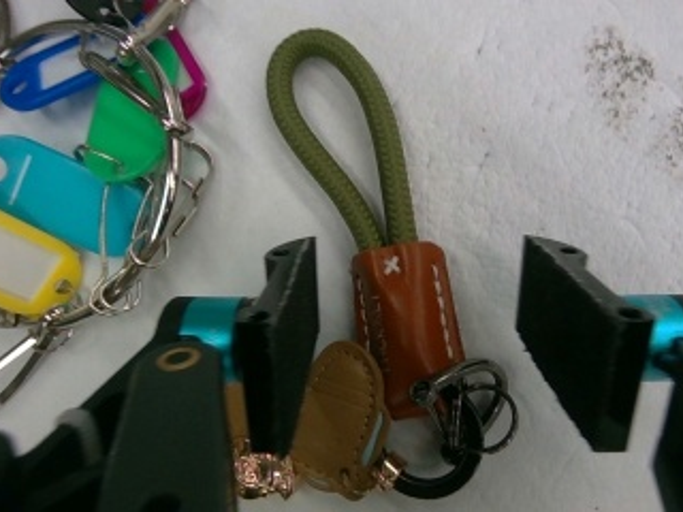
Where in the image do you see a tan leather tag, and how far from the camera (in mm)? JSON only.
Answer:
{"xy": [340, 421], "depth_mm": 106}

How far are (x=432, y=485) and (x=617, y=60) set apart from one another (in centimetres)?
11.8

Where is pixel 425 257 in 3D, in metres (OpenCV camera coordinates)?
(0.020, 0.000, 0.109)

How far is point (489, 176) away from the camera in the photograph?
4.66 inches

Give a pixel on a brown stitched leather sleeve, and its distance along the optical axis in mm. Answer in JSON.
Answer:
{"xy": [406, 318], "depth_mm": 106}

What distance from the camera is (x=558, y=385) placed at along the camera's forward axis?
78mm

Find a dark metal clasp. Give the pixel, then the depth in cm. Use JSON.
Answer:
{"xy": [464, 410], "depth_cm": 10.5}

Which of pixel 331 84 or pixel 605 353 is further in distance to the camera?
pixel 331 84

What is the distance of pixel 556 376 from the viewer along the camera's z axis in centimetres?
7.9

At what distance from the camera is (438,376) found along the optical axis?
10.3 centimetres

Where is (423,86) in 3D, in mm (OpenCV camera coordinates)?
(23, -46, 126)

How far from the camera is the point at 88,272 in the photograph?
0.133m

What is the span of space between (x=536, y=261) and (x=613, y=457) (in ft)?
0.185

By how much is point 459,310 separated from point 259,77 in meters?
0.086

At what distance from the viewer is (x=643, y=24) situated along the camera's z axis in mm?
118

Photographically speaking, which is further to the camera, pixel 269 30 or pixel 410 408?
pixel 269 30

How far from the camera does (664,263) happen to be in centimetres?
10.8

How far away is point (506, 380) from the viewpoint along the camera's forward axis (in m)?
0.108

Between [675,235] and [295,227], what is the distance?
0.096 m
